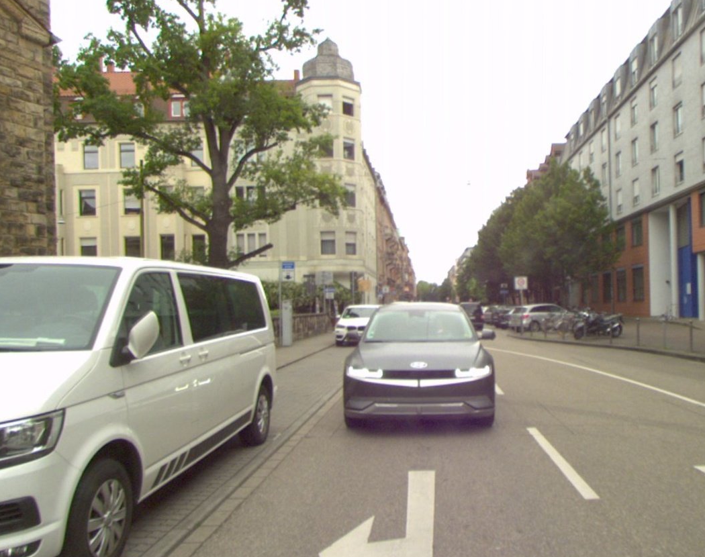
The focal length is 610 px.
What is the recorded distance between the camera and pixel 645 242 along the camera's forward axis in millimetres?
38105

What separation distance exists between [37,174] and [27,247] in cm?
144

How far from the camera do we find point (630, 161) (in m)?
41.2

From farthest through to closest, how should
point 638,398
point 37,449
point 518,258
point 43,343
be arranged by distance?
1. point 518,258
2. point 638,398
3. point 43,343
4. point 37,449

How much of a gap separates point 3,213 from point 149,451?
967cm

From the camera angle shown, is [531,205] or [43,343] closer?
[43,343]

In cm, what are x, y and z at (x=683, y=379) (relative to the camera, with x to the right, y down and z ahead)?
(734, 222, 1249)

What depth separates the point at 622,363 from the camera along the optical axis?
52.7 feet

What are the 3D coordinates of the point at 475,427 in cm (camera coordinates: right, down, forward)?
(152, 179, 709)

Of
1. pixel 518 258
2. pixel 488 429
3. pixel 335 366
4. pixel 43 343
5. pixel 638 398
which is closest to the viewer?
pixel 43 343

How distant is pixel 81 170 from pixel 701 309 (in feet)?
146

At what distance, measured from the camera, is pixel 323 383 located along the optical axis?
42.9ft

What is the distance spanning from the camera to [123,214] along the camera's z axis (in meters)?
49.7

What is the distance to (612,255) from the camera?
1616 inches

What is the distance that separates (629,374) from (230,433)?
10907 mm

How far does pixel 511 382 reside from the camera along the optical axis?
41.4ft

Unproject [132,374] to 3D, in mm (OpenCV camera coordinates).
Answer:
(-1277, 587, 3864)

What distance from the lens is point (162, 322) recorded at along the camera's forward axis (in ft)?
16.9

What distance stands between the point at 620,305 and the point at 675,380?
111ft

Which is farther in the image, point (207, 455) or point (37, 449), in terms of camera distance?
point (207, 455)

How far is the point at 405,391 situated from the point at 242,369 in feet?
6.12

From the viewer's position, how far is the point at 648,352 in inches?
728

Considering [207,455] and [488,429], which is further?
[488,429]
